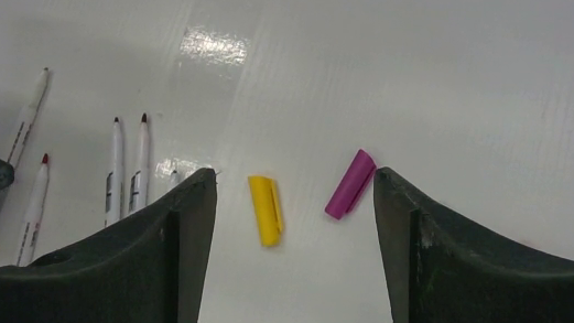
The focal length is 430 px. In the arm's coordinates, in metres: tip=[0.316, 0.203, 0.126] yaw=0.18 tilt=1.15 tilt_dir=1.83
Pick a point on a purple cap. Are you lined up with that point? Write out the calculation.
Purple cap: pixel (359, 174)
Where the gripper would land if it went straight down: (325, 202)
Offset right in the picture ≈ 0.020 m
Offset up in the picture ≈ 0.015 m
Picture right, in the arm's axes = (cos(yaw), sin(yaw)) = (cos(0.18), sin(0.18)) = (0.984, 0.179)
Picture up, in the arm's axes = (-sin(yaw), cos(yaw)) = (-0.179, 0.984)
Move = offset right * picture right + offset up * picture up = 0.020 * (0.984, 0.179) + 0.015 * (-0.179, 0.984) = (0.017, 0.018) m
Goal = tip + move = (0.316, 0.203) + (0.017, 0.018) = (0.333, 0.221) m
Length of the move = sqrt(0.017^2 + 0.018^2) = 0.025 m
Lined up (within 0.02 m)? 0.025 >= 0.02, so no
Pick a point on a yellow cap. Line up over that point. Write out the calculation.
Yellow cap: pixel (263, 191)
Where the gripper would land if it went straight down: (325, 202)
Offset right in the picture ≈ -0.036 m
Offset up in the picture ≈ 0.007 m
Picture right, in the arm's axes = (cos(yaw), sin(yaw)) = (cos(0.18), sin(0.18)) = (0.984, 0.179)
Picture up, in the arm's axes = (-sin(yaw), cos(yaw)) = (-0.179, 0.984)
Move = offset right * picture right + offset up * picture up = -0.036 * (0.984, 0.179) + 0.007 * (-0.179, 0.984) = (-0.037, 0.000) m
Goal = tip + move = (0.316, 0.203) + (-0.037, 0.000) = (0.279, 0.203) m
Length of the move = sqrt((-0.037)^2 + 0.000^2) = 0.037 m
Lined up before moving (within 0.02 m)? 0.037 >= 0.02, so no
